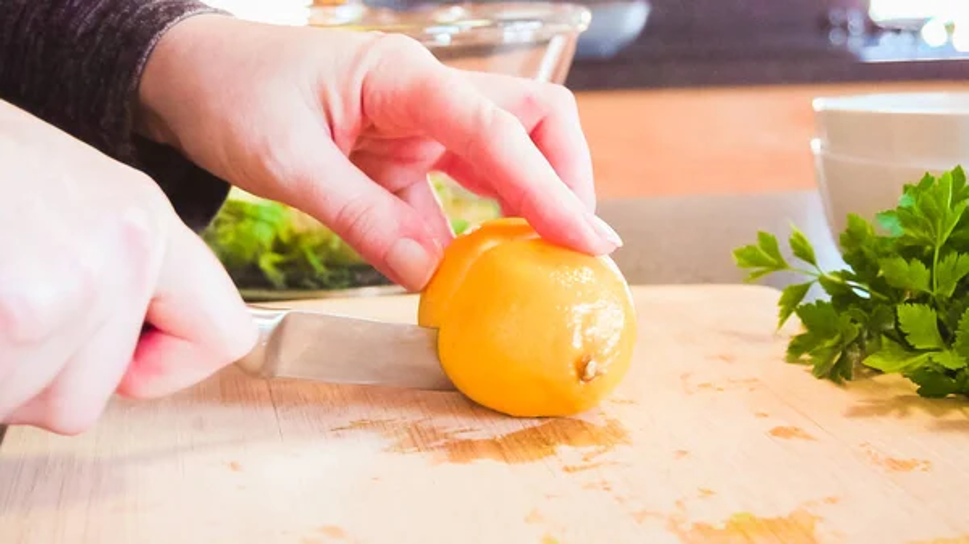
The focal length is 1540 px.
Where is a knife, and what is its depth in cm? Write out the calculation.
Location: (344, 351)
Endpoints: (259, 341), (440, 362)
Size in the image = √((440 - 259)² + (362 - 341)²) = 182 px
Actual size ≈ 6.7 cm
Depth = focal length · actual size / size in the image = 1540 · 6.7 / 182 = 56.7 cm
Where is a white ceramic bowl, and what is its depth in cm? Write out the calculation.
Location: (861, 184)
Endpoints: (819, 188), (953, 165)
Size in the image = √((953 - 819)² + (188 - 165)²) = 136 px
Actual size ≈ 6.5 cm
Depth = focal length · actual size / size in the image = 1540 · 6.5 / 136 = 73.6 cm
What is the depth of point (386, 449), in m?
0.538
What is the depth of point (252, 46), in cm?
59.4
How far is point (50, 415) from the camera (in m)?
0.451
